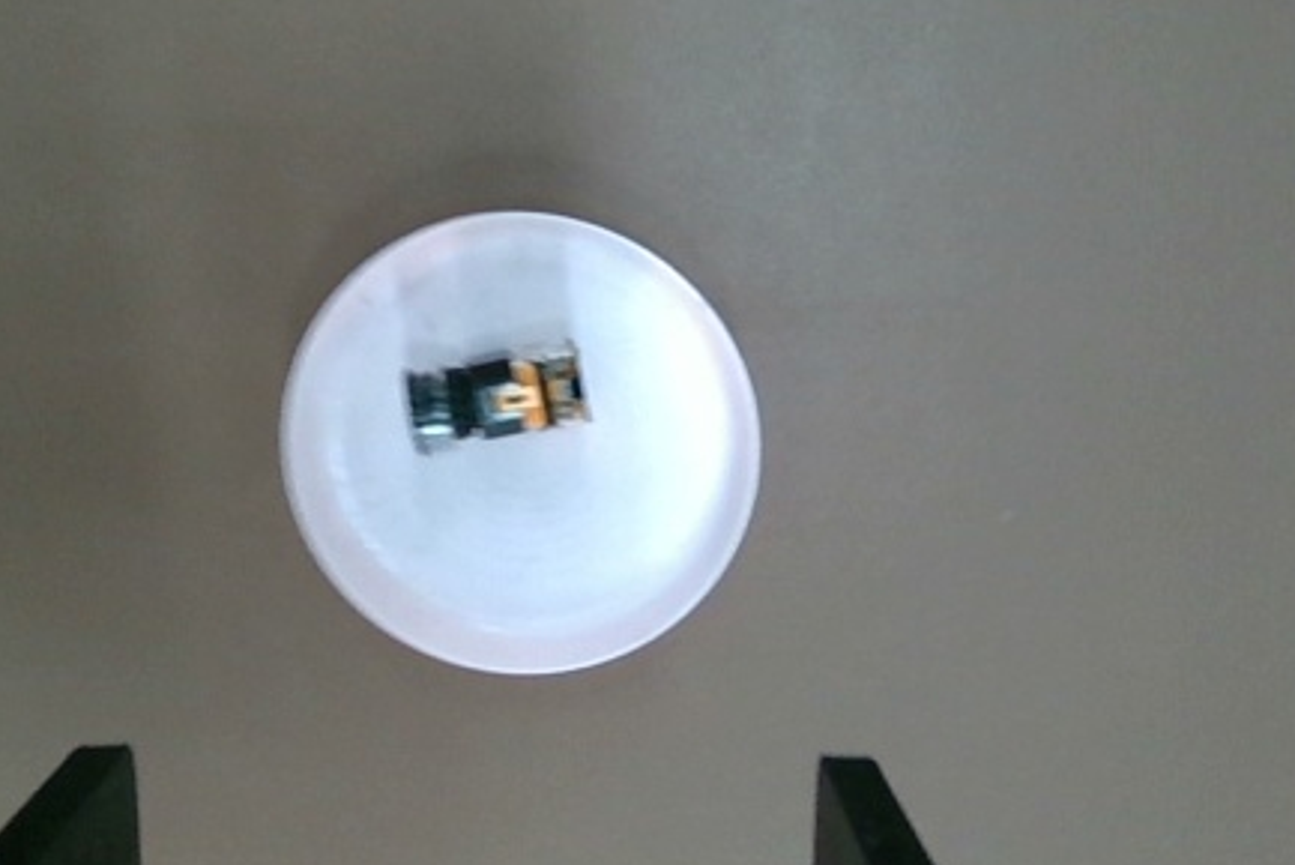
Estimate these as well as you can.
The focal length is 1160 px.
[INFO] the white plate near (x=533, y=552) est. width (inches): 7
[INFO] the white plate near (x=533, y=552) camera depth (inches): 19
